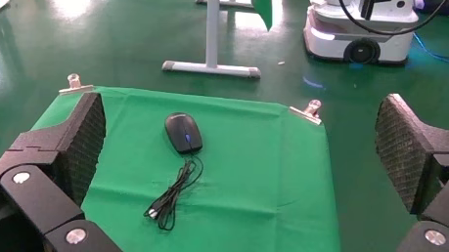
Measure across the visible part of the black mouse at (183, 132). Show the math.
Actual size ≈ 8.9 cm
Edge pixels: (174, 113), (194, 153)
Size in pixels = √((194 − 174)² + (153 − 113)²) = 45 px
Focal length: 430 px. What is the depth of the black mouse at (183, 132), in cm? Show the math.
Depth = focal length × actual size / size in pixels = 430 × 8.9 / 45 = 85.0 cm
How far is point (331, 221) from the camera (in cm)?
68.0
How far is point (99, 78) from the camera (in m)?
2.364
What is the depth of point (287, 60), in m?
2.524
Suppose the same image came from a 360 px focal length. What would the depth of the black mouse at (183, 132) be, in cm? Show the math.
Depth = focal length × actual size / size in pixels = 360 × 8.9 / 45 = 71.2 cm
